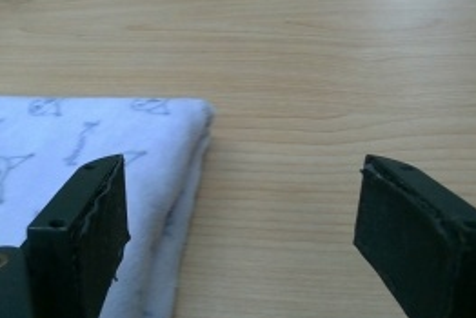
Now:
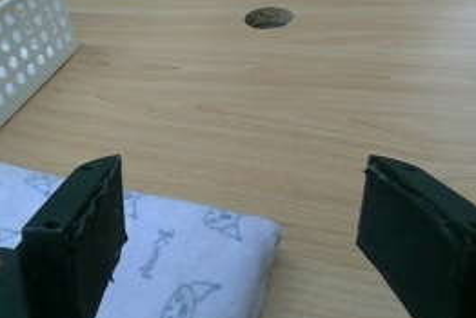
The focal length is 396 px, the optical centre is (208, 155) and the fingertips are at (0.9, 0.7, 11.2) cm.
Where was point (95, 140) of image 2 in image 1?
[20, 67]
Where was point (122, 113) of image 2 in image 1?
[48, 41]
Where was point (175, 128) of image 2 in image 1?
[104, 47]
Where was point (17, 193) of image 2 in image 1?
out of view
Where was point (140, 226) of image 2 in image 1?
[65, 121]
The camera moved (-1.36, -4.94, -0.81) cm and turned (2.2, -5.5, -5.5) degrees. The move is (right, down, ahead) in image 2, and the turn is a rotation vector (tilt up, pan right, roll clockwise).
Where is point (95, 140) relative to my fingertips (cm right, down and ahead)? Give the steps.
In image 1: (20, 67)
Lens distortion: small
Corrected for the turn = (20, 67) rotated by (-2.2, 5.5, 5.5) degrees = (74, 71)
Shift in y = 71 − 140 = -69 px
Pixels from centre = 71 − 155 = -84 px
Depth = (focal length × move down − pixels from centre × move ahead) ÷ shift = (396 × (-4.94) − (-84) × (-0.81)) ÷ (-69) = (-1956.24 − 68.04) ÷ (-69) = -2024.28 ÷ (-69) = 29.3 cm
Right of the camera = (x − centre x) × depth ÷ focal length = (95 − 208) × 29.3 ÷ 396 = -8.4 cm
Down from the camera = (y − centre y) × depth ÷ focal length = (140 − 155) × 29.3 ÷ 396 = -1.1 cm
From the fingertips = (right, down, depth) − fingertips = (-8.4, -1.1, 29.3) − (0.9, 0.7, 11.2) = (-9.3, -1.8, 18.1) cm
Between the fingers? no
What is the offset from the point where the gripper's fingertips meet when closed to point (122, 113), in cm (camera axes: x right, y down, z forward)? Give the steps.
In image 1: (48, 41)
Lens distortion: small
Corrected for the turn = (48, 41) rotated by (-2.2, 5.5, 5.5) degrees = (102, 48)
Shift in y = 48 − 113 = -65 px
Pixels from centre = 48 − 155 = -107 px
Depth = (focal length × move down − pixels from centre × move ahead) ÷ shift = (396 × (-4.94) − (-107) × (-0.81)) ÷ (-65) = (-1956.24 − 86.67) ÷ (-65) = -2042.91 ÷ (-65) = 31.4 cm
Right of the camera = (x − centre x) × depth ÷ focal length = (122 − 208) × 31.4 ÷ 396 = -6.8 cm
Down from the camera = (y − centre y) × depth ÷ focal length = (113 − 155) × 31.4 ÷ 396 = -3.3 cm
From the fingertips = (right, down, depth) − fingertips = (-6.8, -3.3, 31.4) − (0.9, 0.7, 11.2) = (-7.7, -4.0, 20.2) cm
Between the fingers? no
